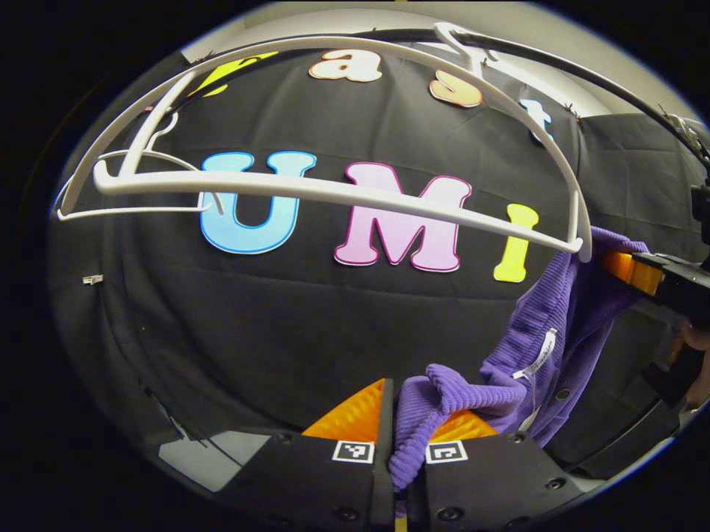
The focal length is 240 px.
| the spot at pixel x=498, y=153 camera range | 53.8 centimetres |
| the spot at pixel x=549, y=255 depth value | 57.6 centimetres |
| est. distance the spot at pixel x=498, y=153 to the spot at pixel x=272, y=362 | 94.1 centimetres |
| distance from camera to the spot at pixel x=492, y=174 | 54.4 centimetres |
